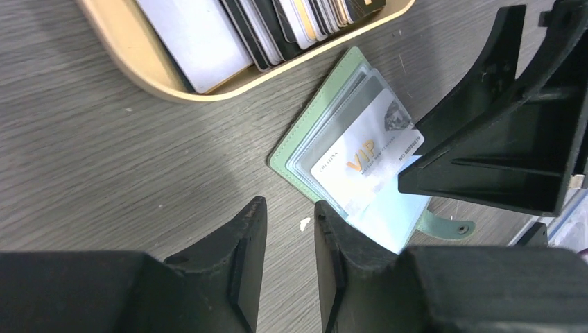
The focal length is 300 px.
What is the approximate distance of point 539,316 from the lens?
29 millimetres

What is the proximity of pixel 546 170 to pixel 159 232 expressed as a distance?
205 millimetres

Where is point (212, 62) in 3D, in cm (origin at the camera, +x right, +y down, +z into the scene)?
(-4.2, -5.4, 15.4)

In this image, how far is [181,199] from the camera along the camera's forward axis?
16.9 cm

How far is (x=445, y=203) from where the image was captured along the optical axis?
30.1 centimetres

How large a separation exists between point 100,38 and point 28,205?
0.269 ft

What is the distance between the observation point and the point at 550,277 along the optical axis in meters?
0.032

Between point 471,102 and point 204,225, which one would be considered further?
point 471,102

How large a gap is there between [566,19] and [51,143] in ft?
0.768

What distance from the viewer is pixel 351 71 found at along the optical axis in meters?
0.219

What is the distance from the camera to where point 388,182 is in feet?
0.826

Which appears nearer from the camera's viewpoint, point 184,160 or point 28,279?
point 28,279

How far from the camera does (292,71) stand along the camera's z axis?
19.5 centimetres

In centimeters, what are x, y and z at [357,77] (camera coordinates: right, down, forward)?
(4.7, -6.8, 22.2)

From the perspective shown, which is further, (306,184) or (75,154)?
(306,184)

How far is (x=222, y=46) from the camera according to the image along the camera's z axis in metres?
0.155

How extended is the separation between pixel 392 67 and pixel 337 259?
20.7 centimetres

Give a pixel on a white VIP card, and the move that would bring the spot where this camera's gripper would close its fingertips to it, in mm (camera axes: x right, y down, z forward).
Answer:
[361,163], offset (55, -22, 84)
